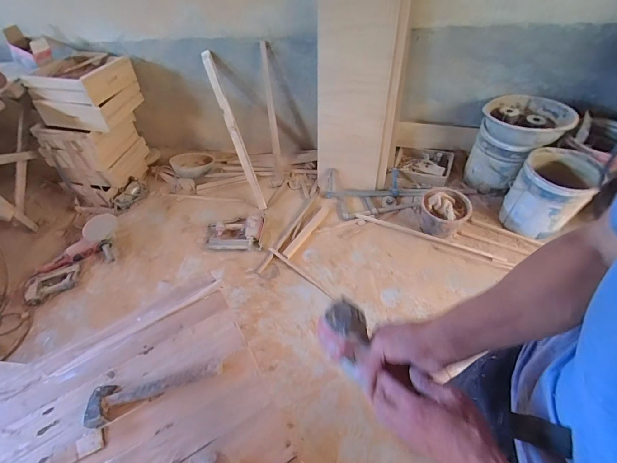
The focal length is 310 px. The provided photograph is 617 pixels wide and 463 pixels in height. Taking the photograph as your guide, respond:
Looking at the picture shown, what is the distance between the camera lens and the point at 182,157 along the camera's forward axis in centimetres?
189.0

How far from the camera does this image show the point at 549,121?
139.7 cm

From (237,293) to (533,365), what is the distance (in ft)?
4.06

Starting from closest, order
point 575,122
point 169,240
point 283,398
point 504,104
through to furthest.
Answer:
point 283,398, point 575,122, point 504,104, point 169,240

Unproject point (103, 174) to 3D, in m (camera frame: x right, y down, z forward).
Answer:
(-1.150, -0.318, 1.751)

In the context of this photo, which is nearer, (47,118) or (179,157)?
(47,118)

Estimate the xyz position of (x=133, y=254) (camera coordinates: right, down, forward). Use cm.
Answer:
(-92.8, 12.0, 165.8)

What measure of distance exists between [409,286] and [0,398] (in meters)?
1.45

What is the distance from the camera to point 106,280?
157.6cm

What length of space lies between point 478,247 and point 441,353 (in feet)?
4.35

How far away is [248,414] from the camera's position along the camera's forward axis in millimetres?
729

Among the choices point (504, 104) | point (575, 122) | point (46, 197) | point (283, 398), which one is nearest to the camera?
point (283, 398)

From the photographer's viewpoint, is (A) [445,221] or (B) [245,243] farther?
(B) [245,243]

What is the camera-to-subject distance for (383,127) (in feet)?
5.34

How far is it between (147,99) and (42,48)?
0.47 meters

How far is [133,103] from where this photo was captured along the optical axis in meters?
1.72

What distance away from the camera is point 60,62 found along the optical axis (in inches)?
60.67

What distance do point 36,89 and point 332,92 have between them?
4.486 ft

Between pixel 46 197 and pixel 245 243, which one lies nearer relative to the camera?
pixel 245 243

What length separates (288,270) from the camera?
5.092ft

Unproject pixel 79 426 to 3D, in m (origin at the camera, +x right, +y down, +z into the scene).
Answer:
(-0.542, 0.463, 0.739)

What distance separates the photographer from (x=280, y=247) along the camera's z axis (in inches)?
63.80

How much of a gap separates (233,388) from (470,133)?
1630mm
